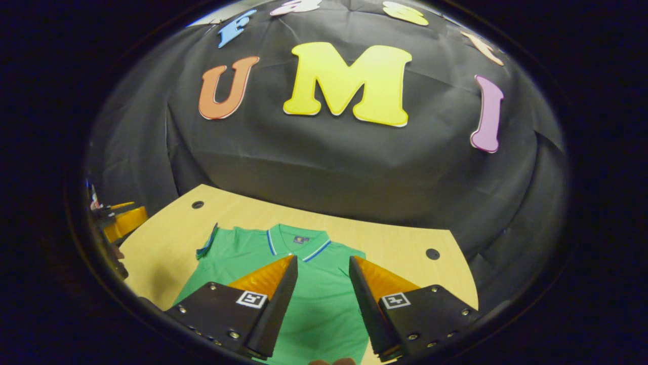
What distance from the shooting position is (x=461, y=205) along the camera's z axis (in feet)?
1.444

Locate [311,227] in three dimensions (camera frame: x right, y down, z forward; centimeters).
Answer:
(-4.0, 14.3, 48.8)

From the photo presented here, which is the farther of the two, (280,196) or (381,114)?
(280,196)

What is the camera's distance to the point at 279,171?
50.9 centimetres

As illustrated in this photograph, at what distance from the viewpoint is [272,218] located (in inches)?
19.93

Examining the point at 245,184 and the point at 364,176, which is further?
the point at 245,184

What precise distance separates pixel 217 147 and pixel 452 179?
84.0cm

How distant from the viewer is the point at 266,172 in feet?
1.710

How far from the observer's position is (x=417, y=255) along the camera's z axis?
39.2cm

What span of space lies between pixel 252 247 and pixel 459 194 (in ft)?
2.240

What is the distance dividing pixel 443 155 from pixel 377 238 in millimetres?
351

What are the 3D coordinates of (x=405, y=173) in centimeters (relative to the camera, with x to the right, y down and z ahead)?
(23.7, -4.6, 43.1)

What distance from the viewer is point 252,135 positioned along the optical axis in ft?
1.534

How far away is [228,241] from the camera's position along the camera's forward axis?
0.375 metres

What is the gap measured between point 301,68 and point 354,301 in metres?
0.695

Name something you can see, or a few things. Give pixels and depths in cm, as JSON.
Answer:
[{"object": "shirt", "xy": [319, 309], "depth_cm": 23.9}, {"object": "collar", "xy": [298, 242], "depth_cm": 42.1}]

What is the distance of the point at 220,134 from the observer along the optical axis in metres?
0.482
